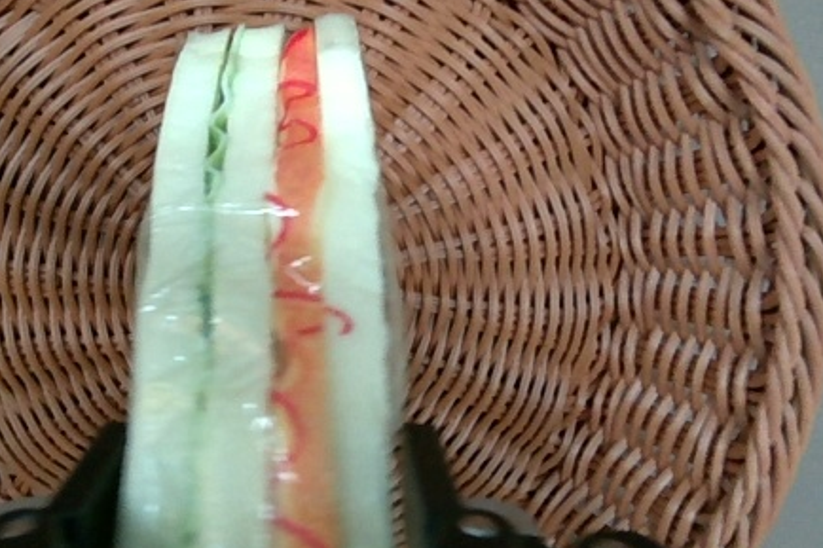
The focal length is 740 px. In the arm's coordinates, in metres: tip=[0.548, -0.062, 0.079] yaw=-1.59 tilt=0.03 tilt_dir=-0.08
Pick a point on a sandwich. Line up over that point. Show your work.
Sandwich: at (266, 363)
Spot straight below the gripper: (274, 455)
Gap right in the picture ≈ -0.001 m
Gap up in the picture ≈ 0.027 m
Picture right, in the arm's axes = (cos(yaw), sin(yaw)) = (cos(-1.59), sin(-1.59)) = (-0.019, -1.000)
Picture up, in the arm's axes = (-sin(yaw), cos(yaw)) = (1.000, -0.019)
Move = gap right × picture right + gap up × picture up = -0.001 × (-0.019, -1.000) + 0.027 × (1.000, -0.019) = (0.027, 0.000) m
Goal = tip + move = (0.548, -0.062) + (0.027, 0.000) = (0.575, -0.062) m
Distance to move = √(0.027² + 0.000²) = 0.027 m
Already lined up (within 0.02 m)? 0.027 ≥ 0.02, so no
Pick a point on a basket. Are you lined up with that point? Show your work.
Basket: at (630, 192)
Spot straight below the gripper: (274, 455)
Gap right in the picture ≈ 0.101 m
Gap up in the picture ≈ 0.052 m
Picture right, in the arm's axes = (cos(yaw), sin(yaw)) = (cos(-1.59), sin(-1.59)) = (-0.019, -1.000)
Picture up, in the arm's axes = (-sin(yaw), cos(yaw)) = (1.000, -0.019)
Move = gap right × picture right + gap up × picture up = 0.101 × (-0.019, -1.000) + 0.052 × (1.000, -0.019) = (0.050, -0.102) m
Goal = tip + move = (0.548, -0.062) + (0.050, -0.102) = (0.598, -0.164) m
Distance to move = √(0.050² + (-0.102)²) = 0.114 m
Lined up (within 0.02 m)? 0.114 ≥ 0.02, so no
